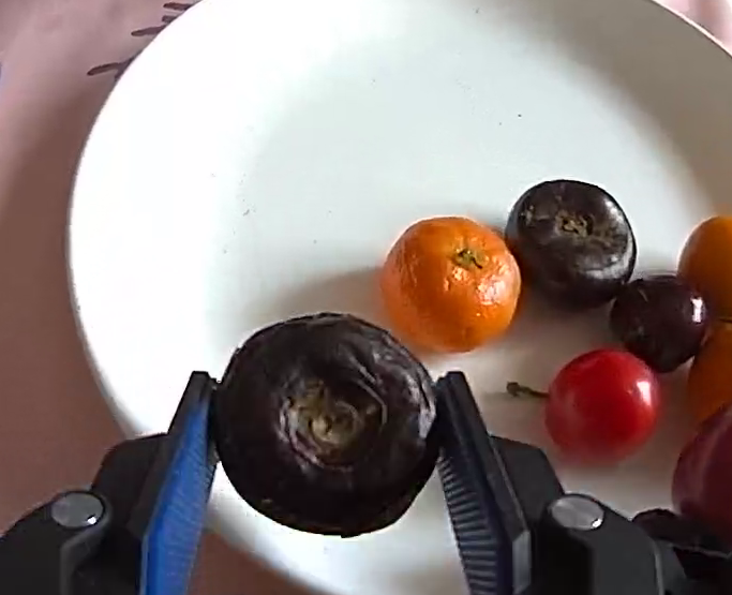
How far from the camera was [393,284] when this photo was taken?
0.175 meters

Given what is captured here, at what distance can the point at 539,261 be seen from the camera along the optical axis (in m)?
0.184

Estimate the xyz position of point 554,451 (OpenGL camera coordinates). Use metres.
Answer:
(0.053, -0.044, -0.176)

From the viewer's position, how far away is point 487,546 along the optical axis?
86 millimetres

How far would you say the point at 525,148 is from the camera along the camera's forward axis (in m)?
0.233

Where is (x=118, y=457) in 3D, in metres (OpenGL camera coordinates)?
(-0.038, -0.026, -0.097)

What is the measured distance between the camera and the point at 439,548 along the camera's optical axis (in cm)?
15.5

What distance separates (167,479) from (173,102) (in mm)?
153

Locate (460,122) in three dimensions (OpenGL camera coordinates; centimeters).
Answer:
(3.6, 6.4, -23.7)

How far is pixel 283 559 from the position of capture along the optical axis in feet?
0.435

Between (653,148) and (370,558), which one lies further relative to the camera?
(653,148)

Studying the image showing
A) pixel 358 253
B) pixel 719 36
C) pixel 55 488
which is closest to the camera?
pixel 55 488

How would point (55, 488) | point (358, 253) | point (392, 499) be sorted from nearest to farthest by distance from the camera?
point (392, 499) → point (55, 488) → point (358, 253)

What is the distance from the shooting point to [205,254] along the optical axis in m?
0.199

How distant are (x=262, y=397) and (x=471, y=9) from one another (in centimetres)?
20.9

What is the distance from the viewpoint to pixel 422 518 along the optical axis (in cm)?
16.2

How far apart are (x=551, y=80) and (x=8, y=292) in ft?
0.718

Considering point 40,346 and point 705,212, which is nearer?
point 40,346

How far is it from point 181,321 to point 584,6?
20.6 centimetres

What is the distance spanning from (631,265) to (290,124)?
126 millimetres

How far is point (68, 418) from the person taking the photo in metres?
0.175

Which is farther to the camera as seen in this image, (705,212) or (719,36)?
(719,36)

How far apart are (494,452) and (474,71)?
191mm
